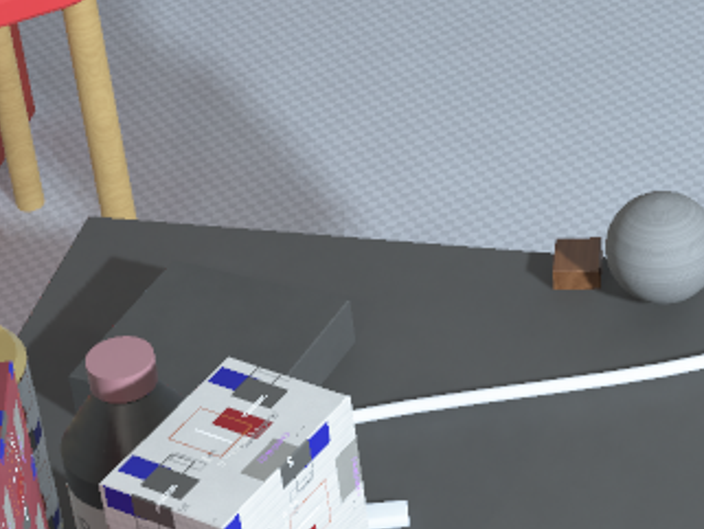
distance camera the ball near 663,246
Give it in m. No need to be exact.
1.5 m
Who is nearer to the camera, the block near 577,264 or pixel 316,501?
pixel 316,501
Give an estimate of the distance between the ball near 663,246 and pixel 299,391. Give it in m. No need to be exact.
0.3 m
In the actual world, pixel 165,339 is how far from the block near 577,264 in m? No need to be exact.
0.2 m
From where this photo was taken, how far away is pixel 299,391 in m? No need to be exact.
1.2 m
